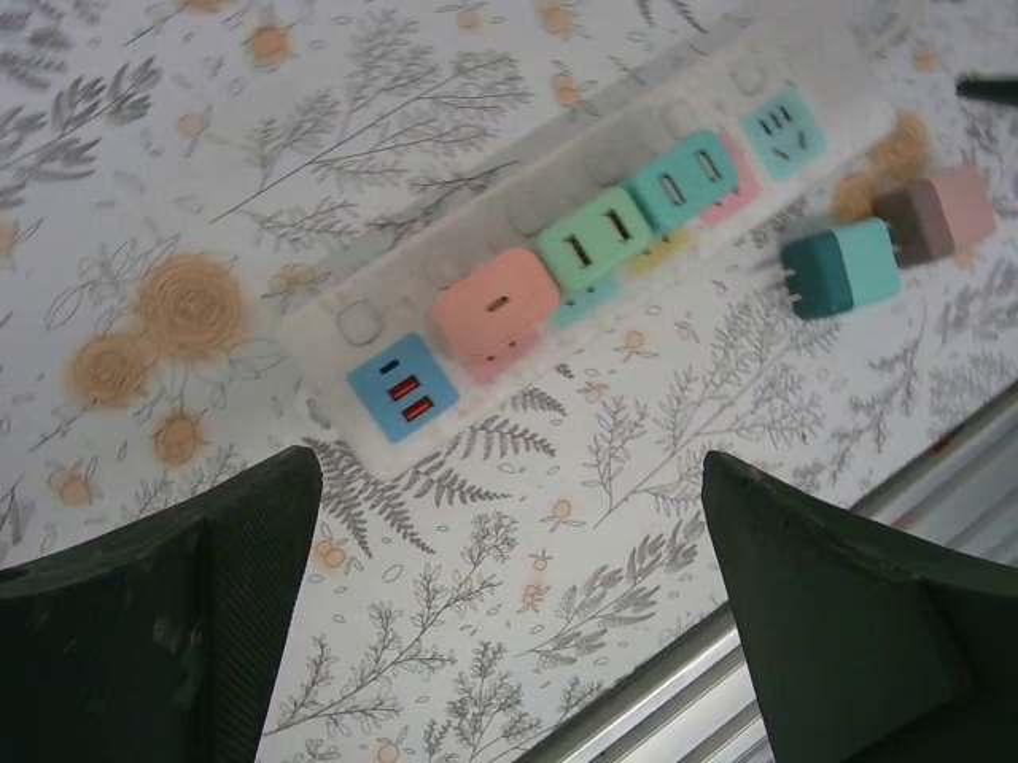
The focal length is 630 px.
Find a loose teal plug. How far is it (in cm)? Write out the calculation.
Location: (843, 266)
Edges: (831, 230), (851, 309)
Apparent size = sqrt((851 - 831)^2 + (309 - 230)^2) = 81 px
True size: about 3.9 cm
Distance = focal length * true size / apparent size = 630 * 3.9 / 81 = 30.3 cm
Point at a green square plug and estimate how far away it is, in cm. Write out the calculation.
Location: (594, 237)
Edges: (550, 269), (639, 213)
Apparent size = sqrt((639 - 550)^2 + (269 - 213)^2) = 105 px
True size: about 3.9 cm
Distance = focal length * true size / apparent size = 630 * 3.9 / 105 = 23.4 cm
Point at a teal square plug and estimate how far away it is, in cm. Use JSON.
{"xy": [687, 180], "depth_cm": 22.7}
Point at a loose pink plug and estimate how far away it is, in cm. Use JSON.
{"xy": [942, 212], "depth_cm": 30.9}
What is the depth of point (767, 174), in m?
0.285
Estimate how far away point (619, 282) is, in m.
0.271
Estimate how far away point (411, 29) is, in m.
0.283
